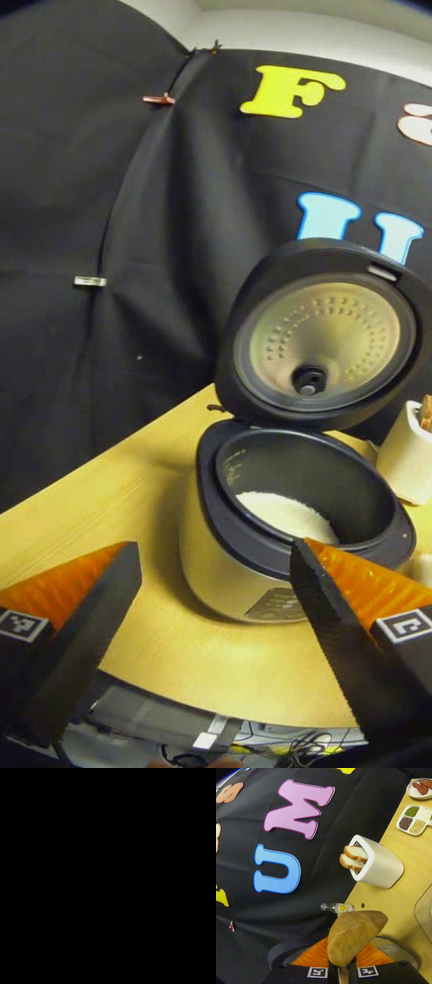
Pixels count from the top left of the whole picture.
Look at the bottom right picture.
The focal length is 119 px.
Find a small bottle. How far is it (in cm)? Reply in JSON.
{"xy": [338, 907], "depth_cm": 61.3}
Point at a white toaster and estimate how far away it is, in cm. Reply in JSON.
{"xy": [379, 865], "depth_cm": 35.6}
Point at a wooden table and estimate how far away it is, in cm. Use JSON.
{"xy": [428, 861], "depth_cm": 31.0}
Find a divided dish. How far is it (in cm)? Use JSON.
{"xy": [414, 819], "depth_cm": 35.5}
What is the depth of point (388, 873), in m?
0.382
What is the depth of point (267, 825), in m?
0.491
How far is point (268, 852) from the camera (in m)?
0.573
